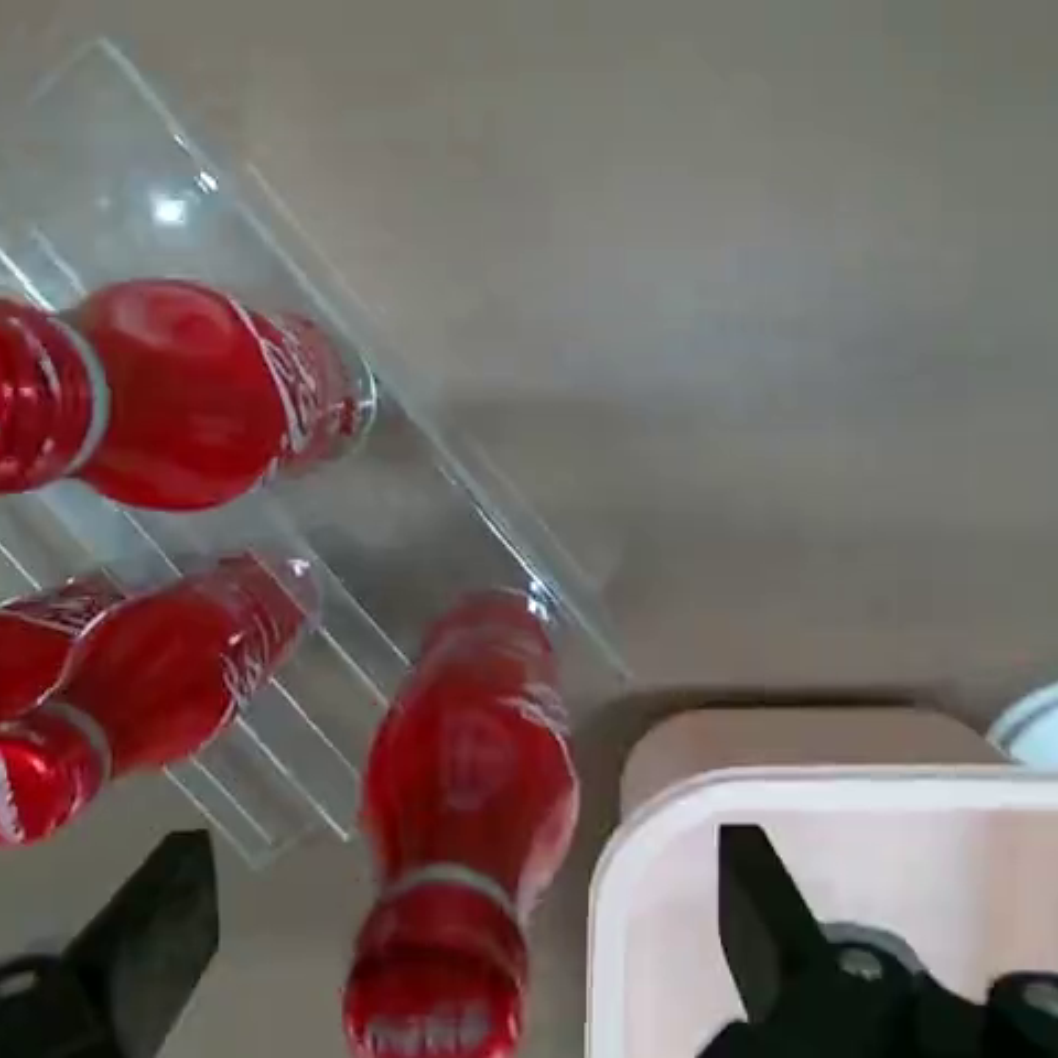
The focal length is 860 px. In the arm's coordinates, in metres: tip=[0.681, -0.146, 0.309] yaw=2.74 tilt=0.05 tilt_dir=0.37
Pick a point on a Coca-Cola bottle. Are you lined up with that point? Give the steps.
Coca-Cola bottle: pixel (463, 818)
Spot straight below the gripper: (474, 831)
Gap right in the picture: about -0.002 m
Gap up in the picture: about 0.001 m
Picture right, in the arm's axes = (cos(yaw), sin(yaw)) = (cos(2.74), sin(2.74)) = (-0.920, 0.391)
Picture up, in the arm's axes = (-sin(yaw), cos(yaw)) = (-0.391, -0.920)
Move = gap right * picture right + gap up * picture up = -0.002 * (-0.920, 0.391) + 0.001 * (-0.391, -0.920) = (0.001, -0.002) m
Goal = tip + move = (0.681, -0.146) + (0.001, -0.002) = (0.682, -0.148) m
Distance to move = sqrt(0.001^2 + (-0.002)^2) = 0.002 m
Lined up (within 0.02 m)? 0.002 < 0.02, so yes
